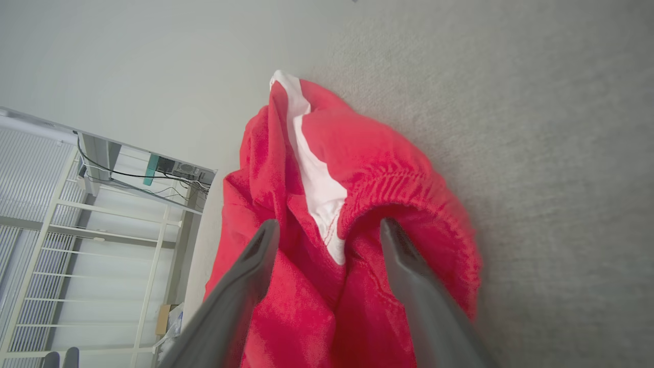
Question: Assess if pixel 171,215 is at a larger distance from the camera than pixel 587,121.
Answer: Yes

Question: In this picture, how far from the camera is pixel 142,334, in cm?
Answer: 175.4 centimeters

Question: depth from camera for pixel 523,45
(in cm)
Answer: 10.0 centimeters

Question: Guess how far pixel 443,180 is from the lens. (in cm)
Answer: 10.7 centimeters

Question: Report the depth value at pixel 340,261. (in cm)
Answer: 12.0 centimeters

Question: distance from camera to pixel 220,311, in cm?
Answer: 6.4 centimeters

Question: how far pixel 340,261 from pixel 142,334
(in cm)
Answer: 235.5 centimeters

